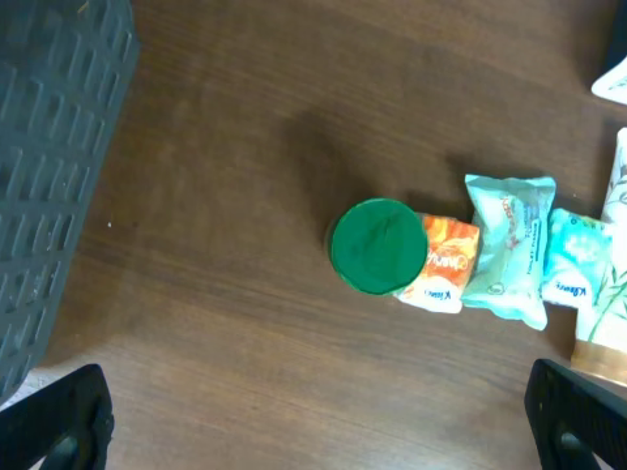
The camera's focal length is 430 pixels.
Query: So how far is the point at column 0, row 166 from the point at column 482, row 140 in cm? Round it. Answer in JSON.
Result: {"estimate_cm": 35}
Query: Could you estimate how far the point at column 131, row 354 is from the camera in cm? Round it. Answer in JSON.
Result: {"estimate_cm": 37}
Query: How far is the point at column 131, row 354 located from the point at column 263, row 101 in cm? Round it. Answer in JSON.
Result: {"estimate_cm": 25}
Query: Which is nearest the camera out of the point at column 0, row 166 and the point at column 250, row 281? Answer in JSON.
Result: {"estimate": "point at column 0, row 166"}
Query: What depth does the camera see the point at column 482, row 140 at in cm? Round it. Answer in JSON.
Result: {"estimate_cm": 37}
